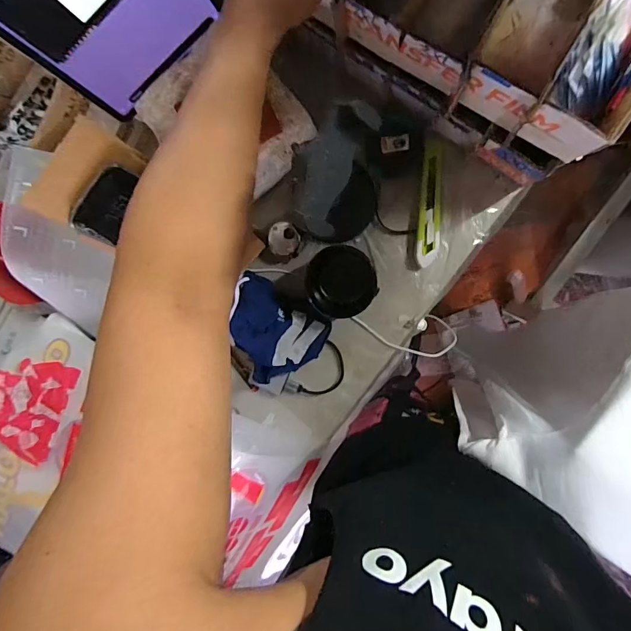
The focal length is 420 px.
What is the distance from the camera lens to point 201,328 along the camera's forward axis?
0.272 m

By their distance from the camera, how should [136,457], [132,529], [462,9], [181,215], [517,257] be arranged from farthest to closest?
[517,257]
[462,9]
[181,215]
[136,457]
[132,529]

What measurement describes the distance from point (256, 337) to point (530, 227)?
3.344ft

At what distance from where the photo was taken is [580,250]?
1.028 metres

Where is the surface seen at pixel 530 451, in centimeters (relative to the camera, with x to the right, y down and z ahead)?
(24.0, 15.0, 45.8)

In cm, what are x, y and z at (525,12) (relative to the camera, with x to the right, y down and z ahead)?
(20.2, -29.0, 38.1)

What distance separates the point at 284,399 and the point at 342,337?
119 mm

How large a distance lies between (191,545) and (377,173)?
44.9 centimetres

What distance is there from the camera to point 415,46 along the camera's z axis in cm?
36.7

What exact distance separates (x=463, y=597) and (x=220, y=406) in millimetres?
170

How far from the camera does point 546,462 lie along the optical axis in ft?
1.446

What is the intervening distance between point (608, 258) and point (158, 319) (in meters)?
1.291

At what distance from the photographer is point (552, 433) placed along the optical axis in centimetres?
44.9

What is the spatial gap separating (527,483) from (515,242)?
949mm

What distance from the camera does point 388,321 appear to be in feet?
1.818

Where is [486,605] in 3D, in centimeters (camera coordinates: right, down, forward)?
(9.0, 15.2, 22.0)

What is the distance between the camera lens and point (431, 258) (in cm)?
52.3

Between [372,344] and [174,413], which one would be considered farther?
[372,344]

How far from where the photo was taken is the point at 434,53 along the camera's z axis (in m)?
0.363

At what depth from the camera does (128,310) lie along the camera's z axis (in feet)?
0.876

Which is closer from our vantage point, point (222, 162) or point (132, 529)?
point (132, 529)

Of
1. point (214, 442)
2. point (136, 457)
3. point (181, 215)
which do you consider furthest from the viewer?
point (181, 215)

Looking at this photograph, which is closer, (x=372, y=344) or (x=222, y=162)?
(x=222, y=162)
